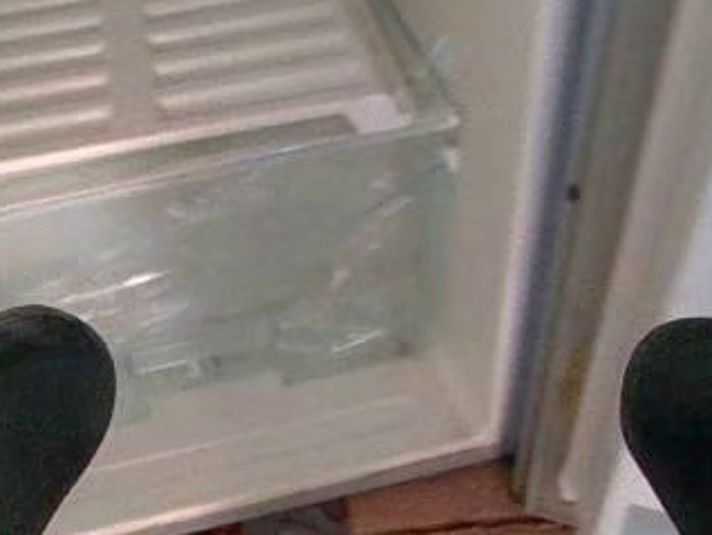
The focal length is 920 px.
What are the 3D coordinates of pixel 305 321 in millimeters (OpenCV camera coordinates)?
(-37, 39, 655)

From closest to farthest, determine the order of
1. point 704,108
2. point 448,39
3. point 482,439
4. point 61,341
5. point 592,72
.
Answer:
point 61,341, point 704,108, point 592,72, point 448,39, point 482,439

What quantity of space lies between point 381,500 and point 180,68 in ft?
1.110

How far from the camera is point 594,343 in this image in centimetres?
46.6

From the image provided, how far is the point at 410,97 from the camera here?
539mm

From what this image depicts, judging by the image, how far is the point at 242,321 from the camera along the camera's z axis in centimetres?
63.9

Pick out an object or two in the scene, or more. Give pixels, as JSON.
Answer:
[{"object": "clear plastic drawer", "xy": [160, 274]}]

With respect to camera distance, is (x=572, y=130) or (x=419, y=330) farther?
(x=419, y=330)

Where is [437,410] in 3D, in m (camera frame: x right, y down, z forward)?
(0.059, 0.105, 0.663)

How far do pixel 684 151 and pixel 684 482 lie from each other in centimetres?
26.0

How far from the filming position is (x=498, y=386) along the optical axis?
1.977 ft

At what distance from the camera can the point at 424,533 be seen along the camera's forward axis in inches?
25.60

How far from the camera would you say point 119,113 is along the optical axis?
51.8 cm

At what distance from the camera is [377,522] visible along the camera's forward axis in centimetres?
65.5

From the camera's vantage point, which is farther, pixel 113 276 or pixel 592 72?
pixel 113 276

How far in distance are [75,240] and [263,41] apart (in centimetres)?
16.9

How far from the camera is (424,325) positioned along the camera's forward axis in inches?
26.74

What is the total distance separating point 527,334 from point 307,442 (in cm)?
18.4
